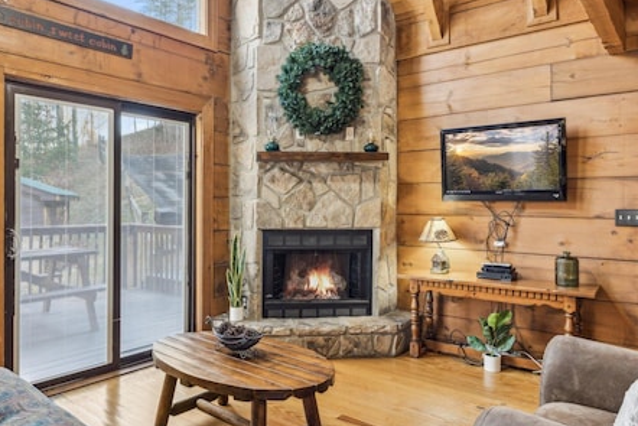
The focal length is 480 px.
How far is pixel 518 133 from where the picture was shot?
149 inches

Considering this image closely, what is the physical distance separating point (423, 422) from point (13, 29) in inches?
135

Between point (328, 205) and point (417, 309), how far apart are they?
114 cm

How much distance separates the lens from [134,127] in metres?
3.68

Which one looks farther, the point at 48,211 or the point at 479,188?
the point at 479,188

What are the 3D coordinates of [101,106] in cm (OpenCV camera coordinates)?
(-159, -78, 340)

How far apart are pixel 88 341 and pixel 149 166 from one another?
4.58ft

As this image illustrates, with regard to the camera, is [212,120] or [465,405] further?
[212,120]

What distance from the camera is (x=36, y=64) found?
9.74ft

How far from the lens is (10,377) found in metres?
2.09

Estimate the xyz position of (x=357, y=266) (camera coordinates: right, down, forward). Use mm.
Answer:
(335, 477, 4312)

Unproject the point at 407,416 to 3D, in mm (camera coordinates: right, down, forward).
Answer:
(520, 1206, 2888)

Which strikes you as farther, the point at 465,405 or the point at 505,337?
the point at 505,337

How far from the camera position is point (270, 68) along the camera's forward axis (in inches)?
160

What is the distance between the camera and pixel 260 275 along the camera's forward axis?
13.3 ft

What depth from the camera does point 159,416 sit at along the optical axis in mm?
2611

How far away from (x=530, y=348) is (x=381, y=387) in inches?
53.4

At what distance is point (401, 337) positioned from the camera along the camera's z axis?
4.05 metres

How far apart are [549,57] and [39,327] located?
420 cm

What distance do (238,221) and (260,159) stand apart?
615 millimetres

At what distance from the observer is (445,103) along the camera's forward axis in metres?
4.22
